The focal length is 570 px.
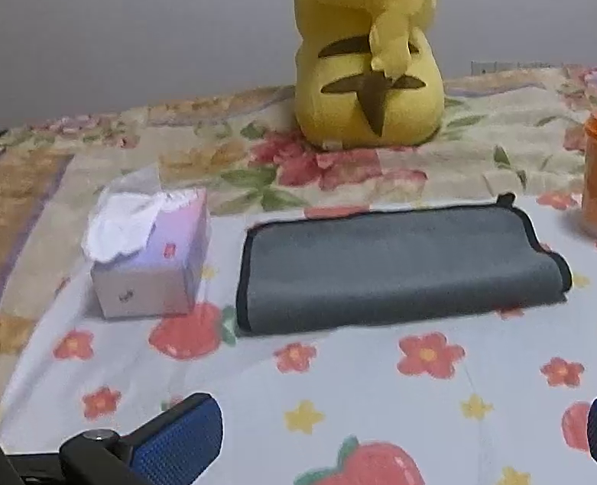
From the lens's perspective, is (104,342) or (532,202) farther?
(532,202)

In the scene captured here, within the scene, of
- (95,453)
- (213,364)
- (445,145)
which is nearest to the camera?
(95,453)

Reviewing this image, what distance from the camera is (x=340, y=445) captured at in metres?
0.368

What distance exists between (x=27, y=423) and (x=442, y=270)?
1.253ft

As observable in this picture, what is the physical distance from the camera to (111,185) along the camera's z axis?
1.812 ft

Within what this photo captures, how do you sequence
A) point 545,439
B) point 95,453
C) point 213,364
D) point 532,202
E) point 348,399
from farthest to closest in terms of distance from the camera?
point 532,202, point 213,364, point 348,399, point 545,439, point 95,453

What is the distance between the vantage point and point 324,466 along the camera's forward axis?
1.161 ft

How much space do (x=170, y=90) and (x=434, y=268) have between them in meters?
1.525

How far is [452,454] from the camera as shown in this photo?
351mm

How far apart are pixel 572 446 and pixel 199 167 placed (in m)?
0.674

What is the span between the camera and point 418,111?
82.2 cm

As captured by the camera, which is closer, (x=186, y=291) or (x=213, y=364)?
(x=213, y=364)

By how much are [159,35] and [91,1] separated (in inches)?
10.55

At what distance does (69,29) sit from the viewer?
5.570 ft

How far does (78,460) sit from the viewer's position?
0.088 metres

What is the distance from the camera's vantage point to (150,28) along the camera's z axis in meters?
1.719

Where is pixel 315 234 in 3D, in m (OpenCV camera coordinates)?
(0.017, -0.008, 0.596)

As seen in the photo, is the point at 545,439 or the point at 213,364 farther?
the point at 213,364

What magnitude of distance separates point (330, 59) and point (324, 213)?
29.1 cm

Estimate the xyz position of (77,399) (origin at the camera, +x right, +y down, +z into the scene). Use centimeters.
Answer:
(-18.2, 12.1, 42.2)

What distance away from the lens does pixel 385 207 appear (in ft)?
2.200

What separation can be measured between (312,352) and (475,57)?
1.637m

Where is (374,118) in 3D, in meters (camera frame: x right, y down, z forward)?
(0.107, -0.179, 0.803)
